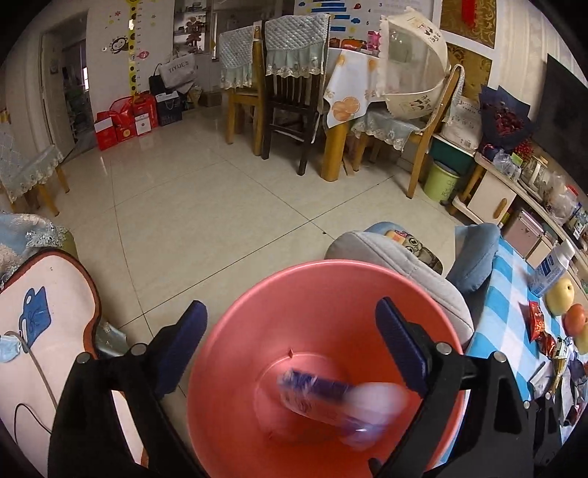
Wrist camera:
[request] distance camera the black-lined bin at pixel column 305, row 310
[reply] can't see any black-lined bin
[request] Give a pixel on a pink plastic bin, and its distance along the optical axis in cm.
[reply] column 294, row 302, 20.3 cm
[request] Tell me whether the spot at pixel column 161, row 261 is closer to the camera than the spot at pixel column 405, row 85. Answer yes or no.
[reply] yes
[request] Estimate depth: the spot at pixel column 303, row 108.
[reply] 106.9 cm
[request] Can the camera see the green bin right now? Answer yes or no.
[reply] yes
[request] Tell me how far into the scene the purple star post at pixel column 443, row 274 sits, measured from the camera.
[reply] purple star post not visible
